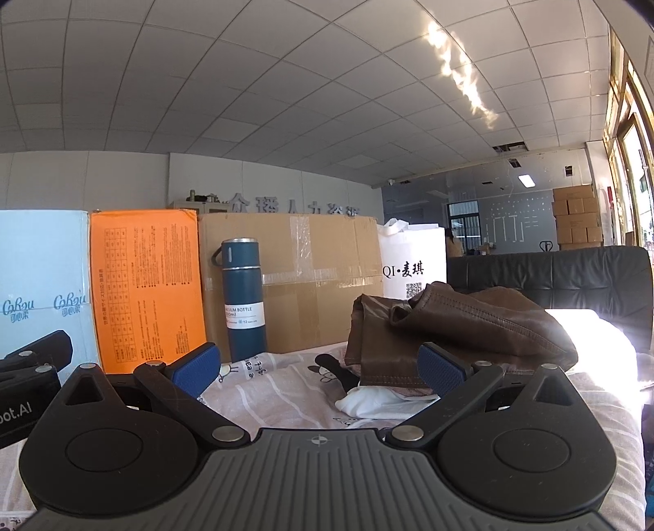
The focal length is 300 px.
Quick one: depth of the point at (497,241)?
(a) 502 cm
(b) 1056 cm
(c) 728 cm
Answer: a
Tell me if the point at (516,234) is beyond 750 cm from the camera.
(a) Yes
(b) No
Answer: b
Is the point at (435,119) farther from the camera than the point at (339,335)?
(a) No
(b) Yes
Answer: b
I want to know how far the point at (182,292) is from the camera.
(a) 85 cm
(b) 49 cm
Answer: b
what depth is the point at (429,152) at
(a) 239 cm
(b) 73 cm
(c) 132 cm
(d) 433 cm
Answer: d
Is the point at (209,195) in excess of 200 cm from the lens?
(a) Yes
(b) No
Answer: a
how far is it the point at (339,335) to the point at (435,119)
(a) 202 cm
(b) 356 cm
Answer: b
